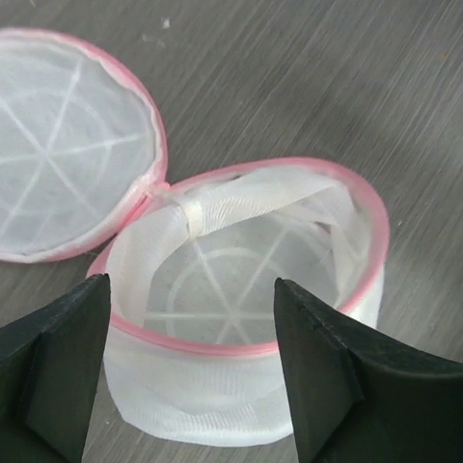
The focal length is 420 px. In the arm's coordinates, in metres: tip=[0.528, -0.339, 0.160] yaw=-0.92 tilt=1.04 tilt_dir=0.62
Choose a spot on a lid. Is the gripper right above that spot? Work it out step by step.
Lid: at (37, 144)
Going straight down, the gripper lands at: (182, 292)
Offset right in the image ≈ -0.100 m
Offset up in the image ≈ 0.099 m
Image right, in the arm's axes = (cos(yaw), sin(yaw)) = (cos(-0.92), sin(-0.92)) = (0.606, -0.796)
Image up, in the arm's axes = (-sin(yaw), cos(yaw)) = (0.796, 0.606)
Move = offset right · image right + offset up · image up = -0.100 · (0.606, -0.796) + 0.099 · (0.796, 0.606) = (0.018, 0.140) m
Target = tip + move = (0.528, -0.339) + (0.018, 0.140) = (0.546, -0.199) m
Distance to move = √(0.018² + 0.140²) = 0.141 m
Lined up (within 0.02 m)? 0.141 ≥ 0.02, so no
